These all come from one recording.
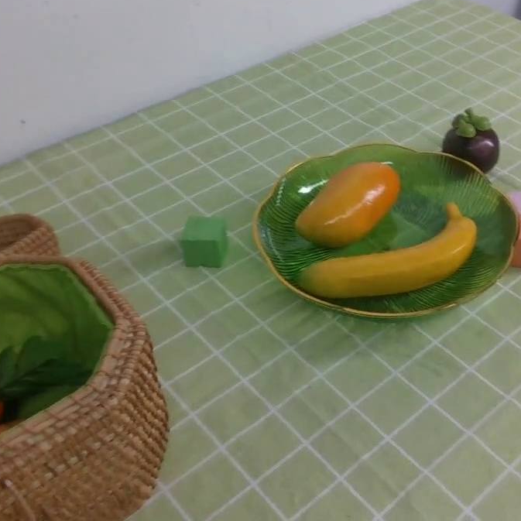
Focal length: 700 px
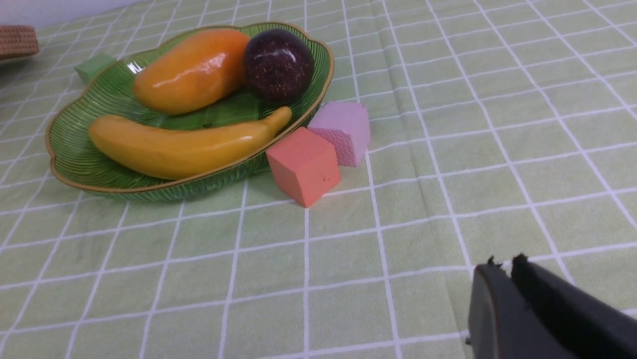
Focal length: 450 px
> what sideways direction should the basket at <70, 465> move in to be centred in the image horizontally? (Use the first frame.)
right
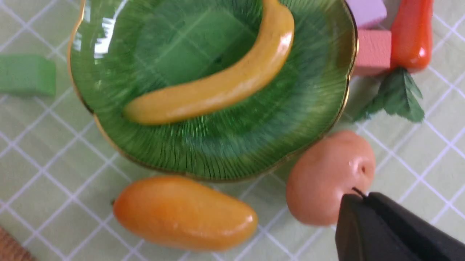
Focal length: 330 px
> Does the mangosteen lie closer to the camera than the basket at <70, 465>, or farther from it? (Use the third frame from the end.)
farther
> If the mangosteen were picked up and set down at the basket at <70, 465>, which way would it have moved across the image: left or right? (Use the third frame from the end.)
left
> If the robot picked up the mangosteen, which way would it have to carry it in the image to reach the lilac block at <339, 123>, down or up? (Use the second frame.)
down
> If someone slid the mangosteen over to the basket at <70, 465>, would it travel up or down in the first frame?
down
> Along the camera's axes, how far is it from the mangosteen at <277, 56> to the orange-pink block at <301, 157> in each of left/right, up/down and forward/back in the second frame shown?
2.3 cm to the right, 8.6 cm down, 6.5 cm back
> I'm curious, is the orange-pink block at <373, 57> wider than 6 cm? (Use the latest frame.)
nope
